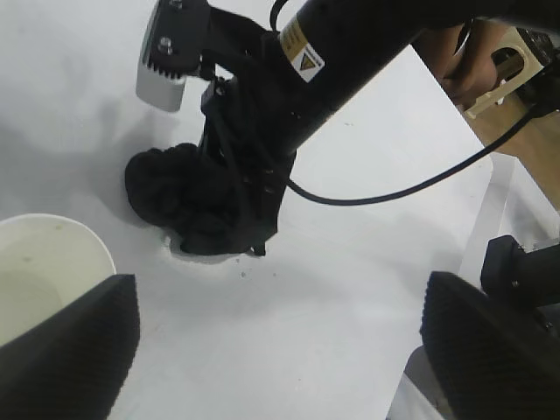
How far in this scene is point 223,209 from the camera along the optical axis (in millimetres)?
329

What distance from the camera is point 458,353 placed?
0.103 metres

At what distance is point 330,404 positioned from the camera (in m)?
0.386

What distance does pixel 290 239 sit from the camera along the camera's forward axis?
1.389 feet

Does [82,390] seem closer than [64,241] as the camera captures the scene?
Yes

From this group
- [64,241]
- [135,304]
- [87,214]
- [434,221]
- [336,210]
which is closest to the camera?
[135,304]

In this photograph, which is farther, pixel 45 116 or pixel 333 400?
pixel 333 400

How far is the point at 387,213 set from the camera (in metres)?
0.534

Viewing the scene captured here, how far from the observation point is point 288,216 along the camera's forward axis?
1.420ft

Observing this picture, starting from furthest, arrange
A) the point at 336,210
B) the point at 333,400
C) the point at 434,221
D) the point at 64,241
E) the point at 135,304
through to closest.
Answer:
the point at 434,221, the point at 336,210, the point at 333,400, the point at 64,241, the point at 135,304

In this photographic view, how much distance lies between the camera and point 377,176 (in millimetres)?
547

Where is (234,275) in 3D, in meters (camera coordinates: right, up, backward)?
(-0.042, -0.065, -0.372)

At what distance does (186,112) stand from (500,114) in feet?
9.317

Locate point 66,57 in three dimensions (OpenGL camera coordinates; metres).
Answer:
(-0.167, 0.107, -0.348)

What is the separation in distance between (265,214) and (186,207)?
60mm

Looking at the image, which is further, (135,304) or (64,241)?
(64,241)

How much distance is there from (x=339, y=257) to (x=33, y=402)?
0.396m

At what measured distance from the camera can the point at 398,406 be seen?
436mm

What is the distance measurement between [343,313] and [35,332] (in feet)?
1.217

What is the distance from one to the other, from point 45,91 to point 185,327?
19.9 centimetres

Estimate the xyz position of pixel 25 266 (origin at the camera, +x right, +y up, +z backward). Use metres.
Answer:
(-0.155, -0.042, -0.272)

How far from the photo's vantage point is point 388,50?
237 mm

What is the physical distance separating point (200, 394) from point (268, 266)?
0.388ft
